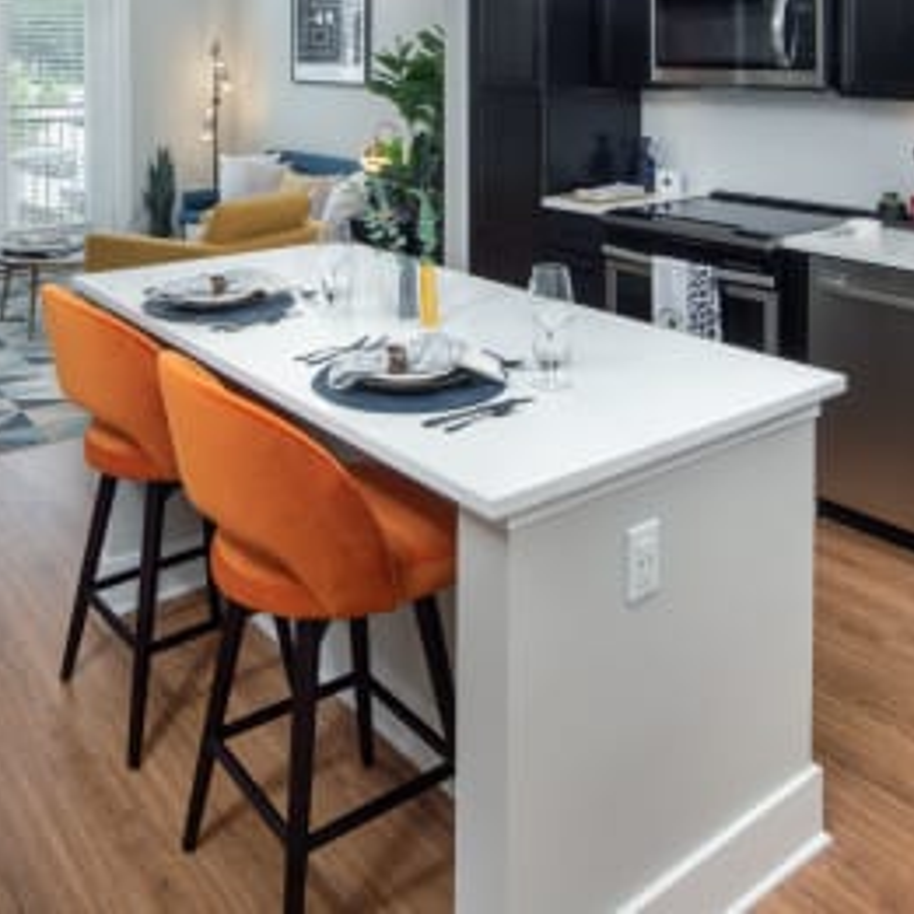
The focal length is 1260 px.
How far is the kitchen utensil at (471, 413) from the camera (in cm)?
213.7
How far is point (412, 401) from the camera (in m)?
2.209
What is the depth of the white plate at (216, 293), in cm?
301.4
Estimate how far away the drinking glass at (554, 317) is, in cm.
230.9
